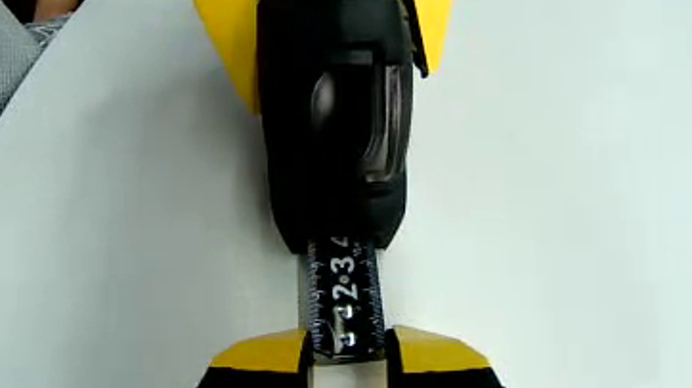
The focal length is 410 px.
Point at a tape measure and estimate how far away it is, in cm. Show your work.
Position in the image: (343, 264)
Edges: (309, 301), (380, 297)
Size in the image = √((380 − 309)² + (301 − 297)²) = 71 px
Real size ≈ 2.2 cm
Depth = focal length × real size / size in the image = 410 × 2.2 / 71 = 12.7 cm
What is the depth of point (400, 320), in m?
0.128
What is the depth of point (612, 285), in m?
0.130
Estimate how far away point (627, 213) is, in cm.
15.1
